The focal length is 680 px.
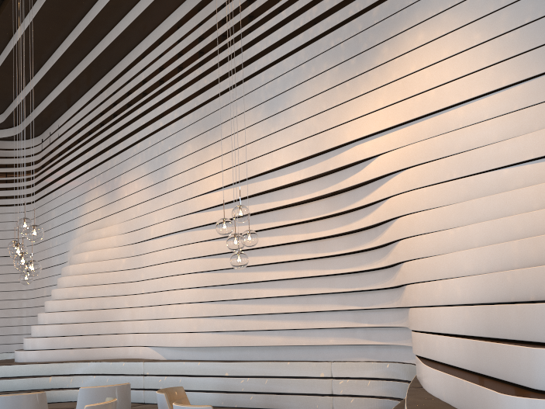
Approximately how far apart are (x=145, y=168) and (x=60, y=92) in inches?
138

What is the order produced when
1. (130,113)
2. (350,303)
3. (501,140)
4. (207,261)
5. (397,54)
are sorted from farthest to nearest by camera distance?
(130,113)
(207,261)
(350,303)
(397,54)
(501,140)

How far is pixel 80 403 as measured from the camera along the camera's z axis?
7.36 metres

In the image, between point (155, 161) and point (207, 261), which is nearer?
point (207, 261)

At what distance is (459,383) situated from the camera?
336 centimetres

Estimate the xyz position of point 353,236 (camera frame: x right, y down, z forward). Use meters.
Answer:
(0.76, 0.30, 6.37)

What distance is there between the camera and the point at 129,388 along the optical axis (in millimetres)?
7571

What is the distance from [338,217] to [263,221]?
1117mm

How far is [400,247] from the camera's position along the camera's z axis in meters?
5.41

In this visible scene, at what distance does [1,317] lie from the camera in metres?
14.8

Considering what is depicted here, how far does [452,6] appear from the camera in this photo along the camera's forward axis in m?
5.02

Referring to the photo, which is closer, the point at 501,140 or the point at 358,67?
the point at 501,140

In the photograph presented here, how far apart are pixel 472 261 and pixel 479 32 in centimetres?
165

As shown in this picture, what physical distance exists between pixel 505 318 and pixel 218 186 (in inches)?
194

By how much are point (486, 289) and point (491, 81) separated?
157cm

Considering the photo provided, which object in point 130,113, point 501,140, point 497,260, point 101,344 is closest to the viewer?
point 497,260

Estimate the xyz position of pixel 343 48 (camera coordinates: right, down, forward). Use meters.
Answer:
(0.62, -1.36, 6.05)

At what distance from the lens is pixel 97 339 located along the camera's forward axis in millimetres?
9803

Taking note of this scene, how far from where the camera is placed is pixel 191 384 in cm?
825

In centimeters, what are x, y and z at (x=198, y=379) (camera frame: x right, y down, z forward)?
(-89, 211, 819)

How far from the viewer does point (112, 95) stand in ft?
37.1

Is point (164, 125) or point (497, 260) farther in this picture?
point (164, 125)

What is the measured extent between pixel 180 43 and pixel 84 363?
448 cm
